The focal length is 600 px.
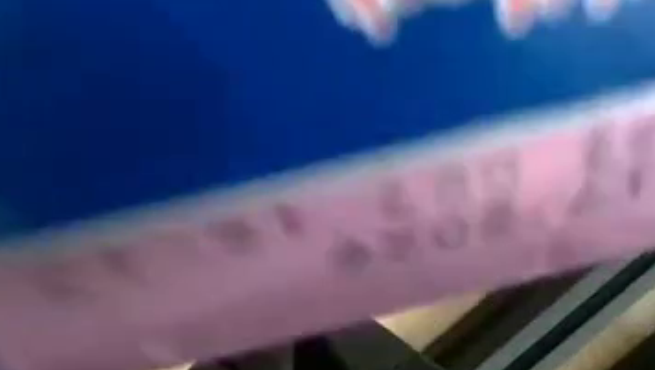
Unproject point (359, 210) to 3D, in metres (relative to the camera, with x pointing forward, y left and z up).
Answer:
(0.053, -0.003, -0.002)

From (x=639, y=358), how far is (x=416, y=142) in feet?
0.561

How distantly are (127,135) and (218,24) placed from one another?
0.037ft

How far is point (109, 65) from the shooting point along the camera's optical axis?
43mm

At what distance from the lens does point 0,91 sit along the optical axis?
0.139 ft

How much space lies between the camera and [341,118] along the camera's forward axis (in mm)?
49

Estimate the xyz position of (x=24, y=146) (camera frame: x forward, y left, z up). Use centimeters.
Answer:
(4.4, 2.4, 0.3)

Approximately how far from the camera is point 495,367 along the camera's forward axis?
18.1 cm

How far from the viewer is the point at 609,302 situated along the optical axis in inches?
7.12

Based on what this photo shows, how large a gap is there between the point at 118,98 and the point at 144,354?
0.084 feet

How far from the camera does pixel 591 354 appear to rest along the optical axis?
18.5 centimetres

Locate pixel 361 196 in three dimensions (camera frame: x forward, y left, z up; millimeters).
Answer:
(52, -3, -1)

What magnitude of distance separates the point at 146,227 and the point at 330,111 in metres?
0.018

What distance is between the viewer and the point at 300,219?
0.171 feet

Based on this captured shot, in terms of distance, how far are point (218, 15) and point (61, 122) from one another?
0.015m

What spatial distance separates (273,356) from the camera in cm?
7.1

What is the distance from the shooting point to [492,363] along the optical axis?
181mm

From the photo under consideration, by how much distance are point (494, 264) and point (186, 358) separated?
0.100ft
